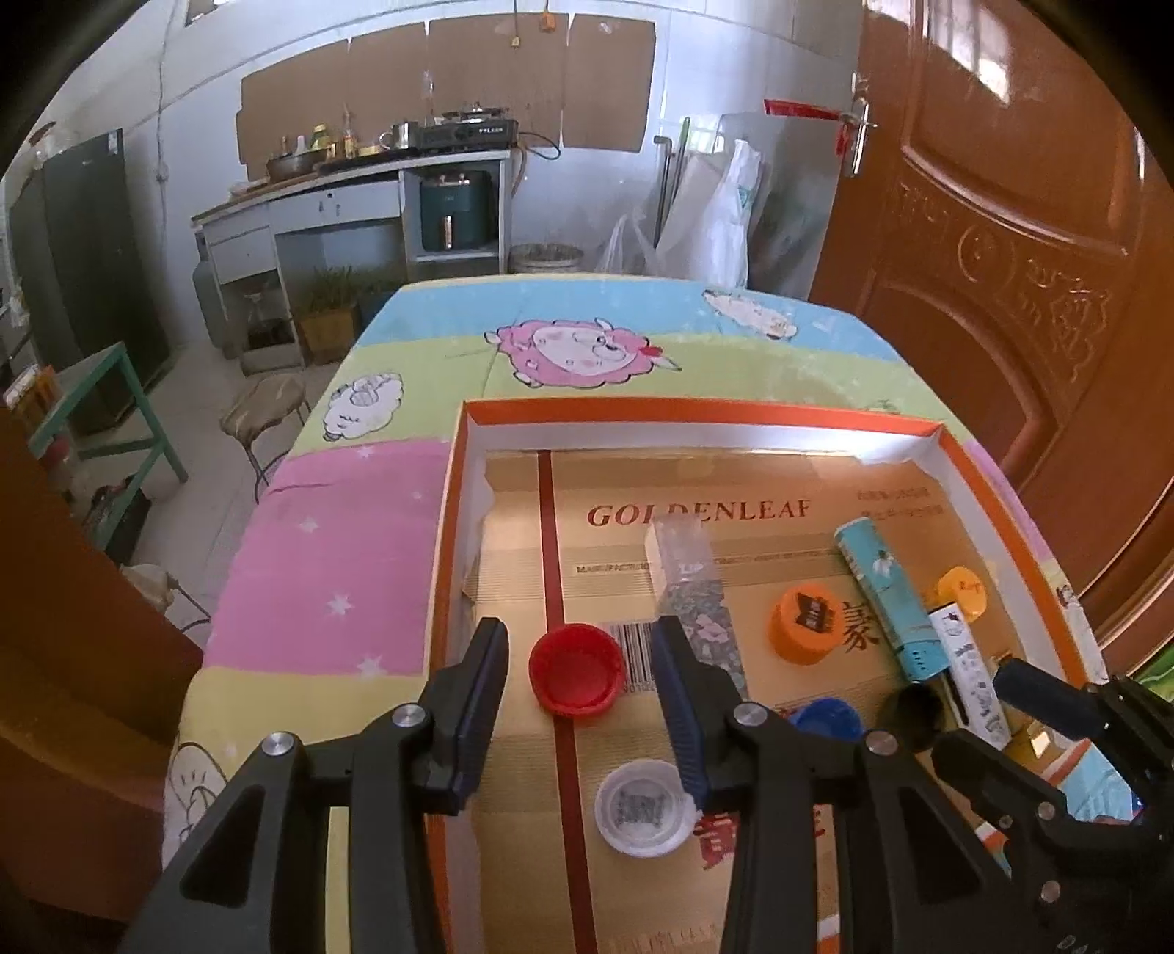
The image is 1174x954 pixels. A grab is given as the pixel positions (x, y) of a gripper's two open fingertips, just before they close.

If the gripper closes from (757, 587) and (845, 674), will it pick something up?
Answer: Yes

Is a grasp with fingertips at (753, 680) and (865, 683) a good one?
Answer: No

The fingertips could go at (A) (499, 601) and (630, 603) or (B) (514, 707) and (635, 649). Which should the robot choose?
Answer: B

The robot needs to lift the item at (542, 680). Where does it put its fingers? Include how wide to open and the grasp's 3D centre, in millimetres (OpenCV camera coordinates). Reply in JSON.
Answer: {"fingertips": [[506, 666], [644, 670]], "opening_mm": 46, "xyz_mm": [-2, 52, 143]}

